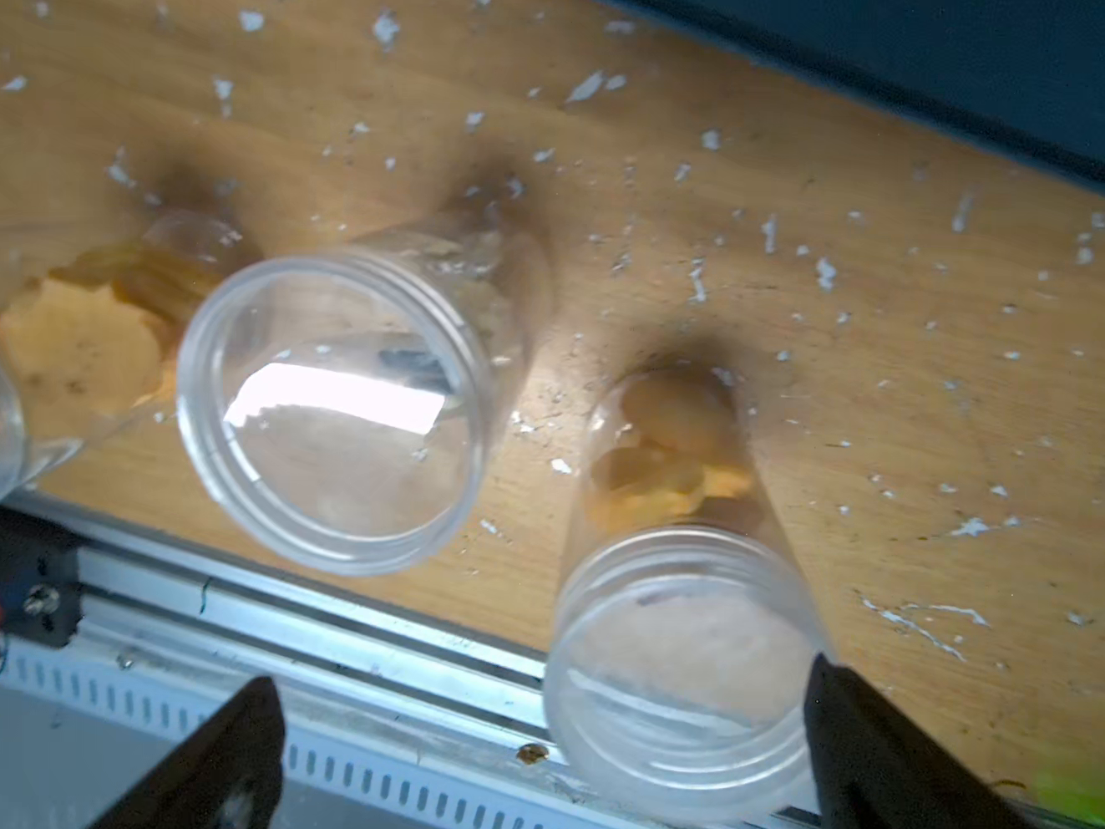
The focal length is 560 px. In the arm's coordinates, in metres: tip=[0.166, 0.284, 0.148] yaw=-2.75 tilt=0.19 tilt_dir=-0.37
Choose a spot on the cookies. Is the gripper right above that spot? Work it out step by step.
Cookies: pixel (661, 450)
Going straight down, the gripper lands at: (593, 397)
Error right in the image ≈ 0.024 m
Error up in the image ≈ 0.008 m, after correcting for the viewing angle (in raw pixels, the point is below the landing spot)
Image right, in the arm's axes = (cos(yaw), sin(yaw)) = (cos(-2.75), sin(-2.75)) = (-0.924, -0.382)
Image up, in the arm's axes = (-sin(yaw), cos(yaw)) = (0.382, -0.924)
Move = error right × image right + error up × image up = 0.024 × (-0.924, -0.382) + 0.008 × (0.382, -0.924) = (-0.019, -0.017) m
New position = tip + move = (0.166, 0.284) + (-0.019, -0.017) = (0.147, 0.267) m
Distance to move = √((-0.019)² + (-0.017)²) = 0.025 m
Lined up (within 0.02 m)? 0.025 ≥ 0.02, so no
